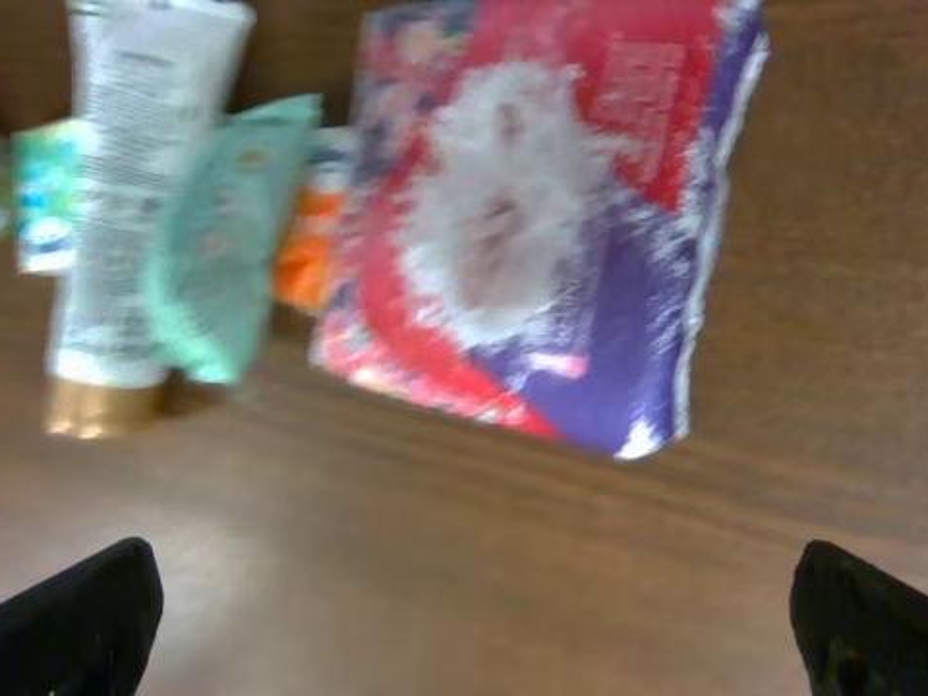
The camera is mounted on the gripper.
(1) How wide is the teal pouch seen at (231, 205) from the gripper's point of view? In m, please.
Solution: approximately 0.045 m
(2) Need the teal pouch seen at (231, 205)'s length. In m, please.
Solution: approximately 0.114 m
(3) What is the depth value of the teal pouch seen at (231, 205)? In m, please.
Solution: approximately 0.249 m
